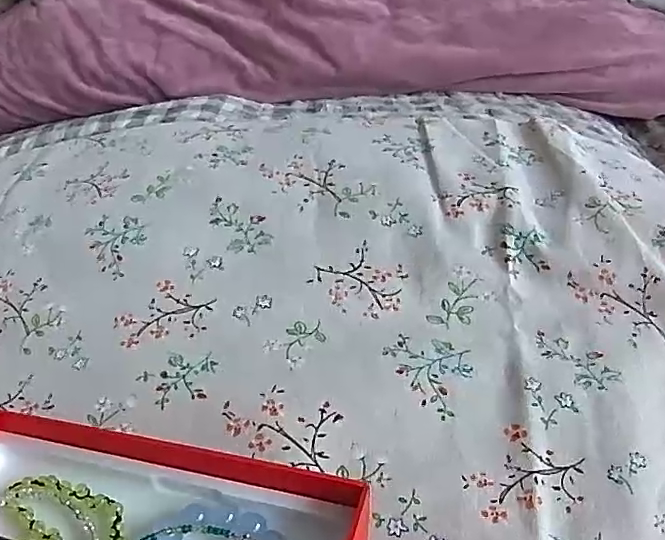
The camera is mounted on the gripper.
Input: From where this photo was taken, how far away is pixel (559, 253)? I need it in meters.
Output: Looks like 0.35 m.
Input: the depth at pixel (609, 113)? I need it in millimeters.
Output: The depth is 581 mm.
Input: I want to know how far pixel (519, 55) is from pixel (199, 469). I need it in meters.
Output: approx 0.51 m
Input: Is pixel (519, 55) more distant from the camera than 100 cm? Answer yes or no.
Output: No
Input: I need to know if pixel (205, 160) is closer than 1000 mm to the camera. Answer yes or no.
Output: Yes
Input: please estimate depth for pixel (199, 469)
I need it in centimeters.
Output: Roughly 22 cm.
